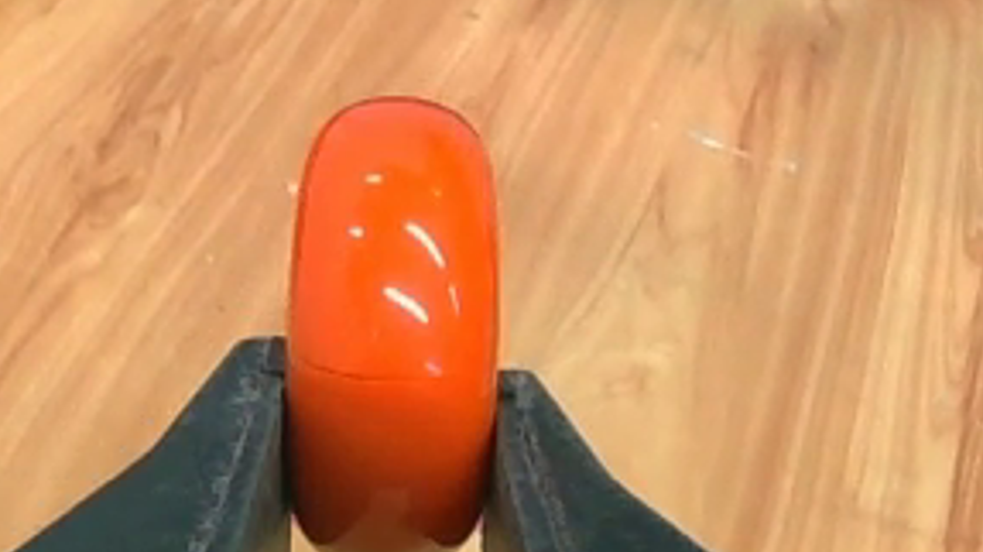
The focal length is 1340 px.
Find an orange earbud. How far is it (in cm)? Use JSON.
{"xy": [392, 258], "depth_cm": 12.2}
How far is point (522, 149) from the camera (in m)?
0.489
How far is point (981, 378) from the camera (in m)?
0.439
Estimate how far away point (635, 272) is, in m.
0.458
